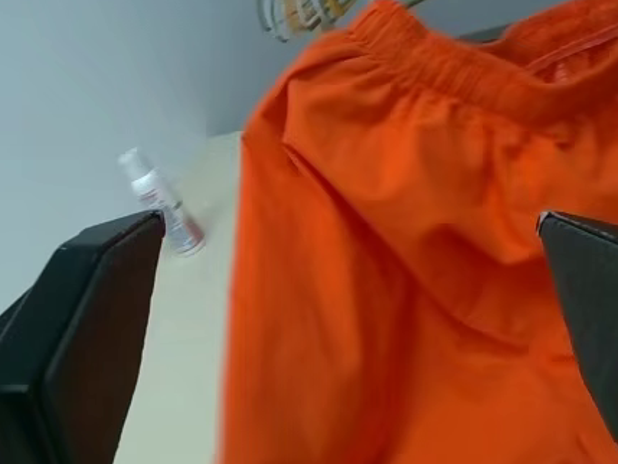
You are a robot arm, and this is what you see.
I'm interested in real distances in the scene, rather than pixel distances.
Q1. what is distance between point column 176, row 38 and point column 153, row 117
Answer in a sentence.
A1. The distance is about 160 millimetres.

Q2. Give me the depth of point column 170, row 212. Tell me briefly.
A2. Close to 650 millimetres.

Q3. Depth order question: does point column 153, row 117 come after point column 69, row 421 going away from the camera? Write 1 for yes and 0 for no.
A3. 1

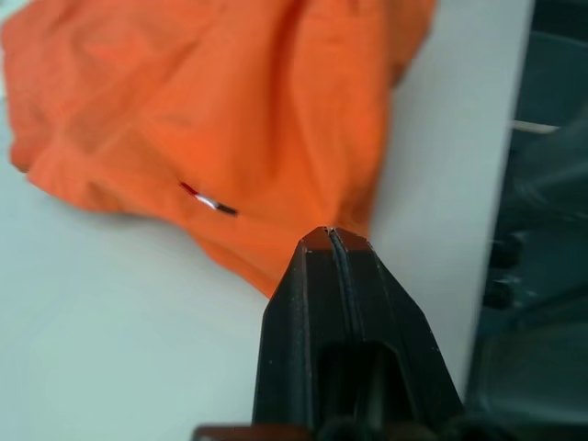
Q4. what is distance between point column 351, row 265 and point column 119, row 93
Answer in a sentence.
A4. The distance is about 190 millimetres.

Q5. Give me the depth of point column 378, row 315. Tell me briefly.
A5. Close to 63 millimetres.

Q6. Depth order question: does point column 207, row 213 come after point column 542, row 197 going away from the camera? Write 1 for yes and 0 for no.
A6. 0

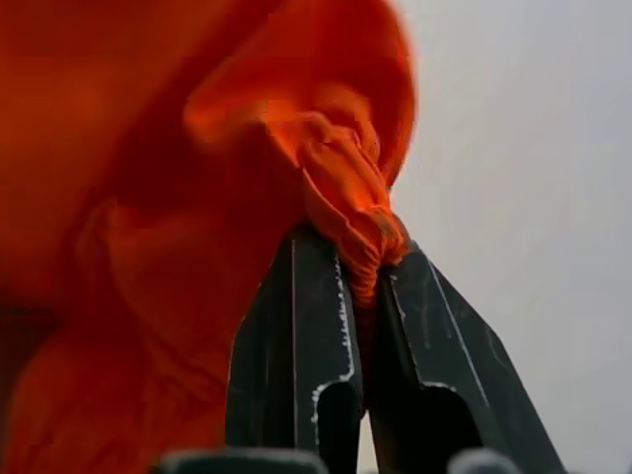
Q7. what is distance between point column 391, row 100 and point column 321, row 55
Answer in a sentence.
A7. The distance is about 16 millimetres.

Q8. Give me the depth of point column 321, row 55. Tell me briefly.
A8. Close to 102 millimetres.

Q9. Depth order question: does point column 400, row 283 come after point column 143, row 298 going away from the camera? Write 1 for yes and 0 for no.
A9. 0

